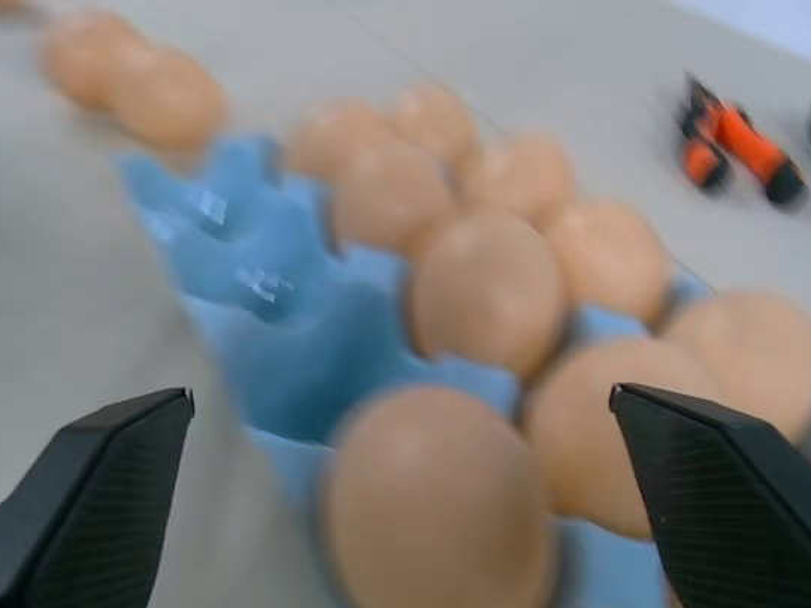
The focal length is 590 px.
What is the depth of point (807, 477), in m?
0.07
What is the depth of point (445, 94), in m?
0.24
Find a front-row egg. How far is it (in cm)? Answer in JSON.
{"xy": [441, 538], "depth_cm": 10.4}
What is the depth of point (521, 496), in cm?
10.6
